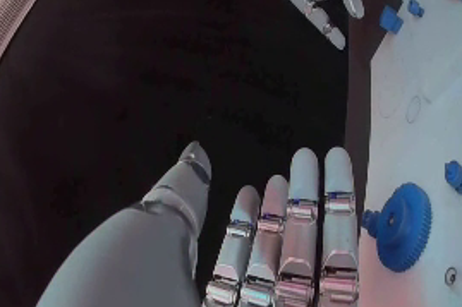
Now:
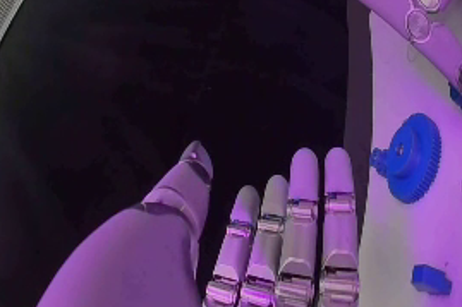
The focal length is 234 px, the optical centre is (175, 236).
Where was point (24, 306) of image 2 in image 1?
out of view
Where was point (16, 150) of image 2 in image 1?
[15, 159]
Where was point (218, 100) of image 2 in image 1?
[218, 128]
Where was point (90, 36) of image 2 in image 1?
[93, 52]
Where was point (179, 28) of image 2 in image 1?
[182, 51]
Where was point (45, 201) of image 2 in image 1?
[42, 215]
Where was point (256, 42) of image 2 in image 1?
[258, 71]
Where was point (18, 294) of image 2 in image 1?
[11, 305]
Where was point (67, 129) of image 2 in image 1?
[67, 145]
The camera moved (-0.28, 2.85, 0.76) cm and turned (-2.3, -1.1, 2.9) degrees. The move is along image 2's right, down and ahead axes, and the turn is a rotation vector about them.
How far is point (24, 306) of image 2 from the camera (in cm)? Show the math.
Match in image 1: out of view, so can't triangulate
Estimated depth ≈ 61.1 cm
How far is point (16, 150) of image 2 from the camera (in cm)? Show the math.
Match in image 1: (15, 159)
Lens distortion: too large to triangulate
Estimated depth ≈ 71.0 cm
